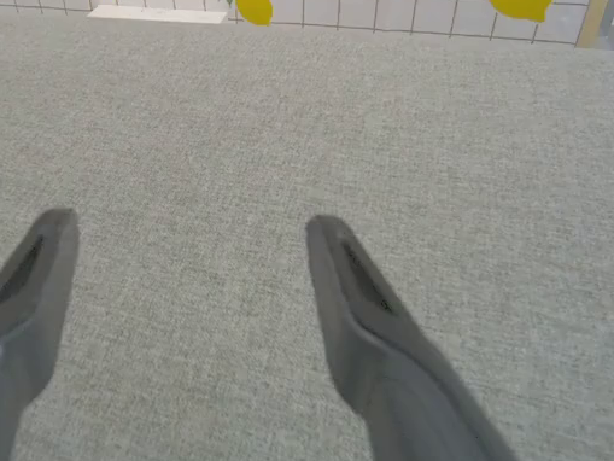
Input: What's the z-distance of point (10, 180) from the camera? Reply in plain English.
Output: Relative to the camera, point (10, 180) sits at a depth of 0.207 m.
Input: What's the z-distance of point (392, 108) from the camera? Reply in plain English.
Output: Relative to the camera, point (392, 108) sits at a depth of 0.255 m.
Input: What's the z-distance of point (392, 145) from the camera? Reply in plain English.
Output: Relative to the camera, point (392, 145) sits at a depth of 0.232 m.
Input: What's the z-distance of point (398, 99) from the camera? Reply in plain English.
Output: Relative to the camera, point (398, 99) sits at a depth of 0.260 m.
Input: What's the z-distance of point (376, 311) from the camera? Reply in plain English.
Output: Relative to the camera, point (376, 311) sits at a depth of 0.089 m.
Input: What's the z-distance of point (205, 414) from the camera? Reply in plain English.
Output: Relative to the camera, point (205, 414) sits at a depth of 0.146 m.
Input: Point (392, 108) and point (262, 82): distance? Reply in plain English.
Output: distance from point (392, 108) to point (262, 82) is roughly 0.058 m
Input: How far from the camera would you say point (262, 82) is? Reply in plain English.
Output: Looking through the camera, point (262, 82) is about 0.270 m away.
